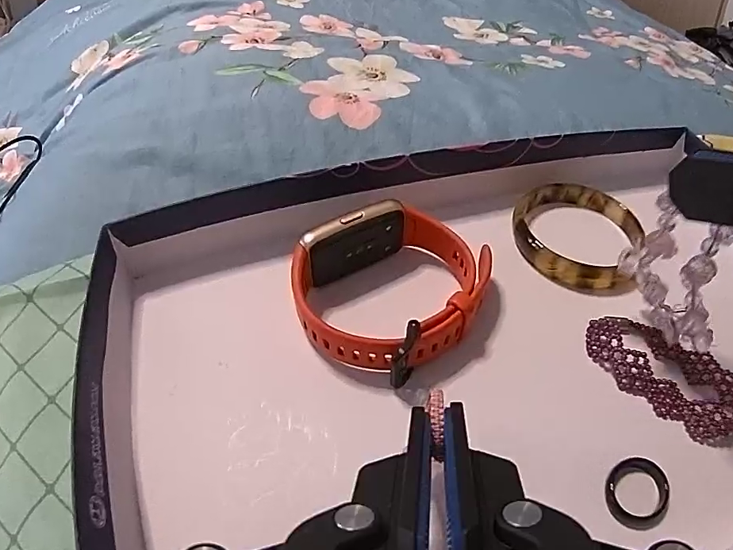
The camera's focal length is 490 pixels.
1. The white tray located at (227,433) stays where it is. Does the orange watch need to be moved left or right to reach it?
Left
2. Hey, quick question: would the orange watch be too wide for the gripper if the fingers open to 3 centimeters?
Yep
3. Is the orange watch down or up from the white tray located at (227,433), going by the image?
Up
